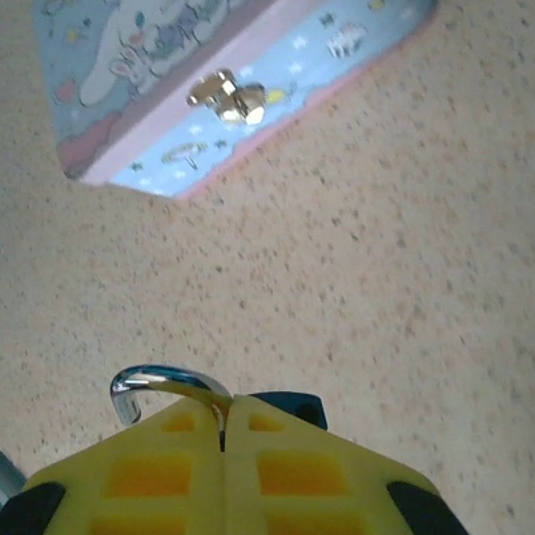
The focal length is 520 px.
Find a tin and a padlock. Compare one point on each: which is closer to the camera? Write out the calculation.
Tin: at (214, 40), depth ≈ 19.8 cm
Padlock: at (171, 383), depth ≈ 9.1 cm
Comparison: 9.1 < 19.8
Answer: padlock
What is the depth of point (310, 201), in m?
0.248
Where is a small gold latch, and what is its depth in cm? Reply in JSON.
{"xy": [228, 96], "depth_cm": 21.9}
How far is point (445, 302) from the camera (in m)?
0.204
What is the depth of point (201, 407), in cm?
8.5
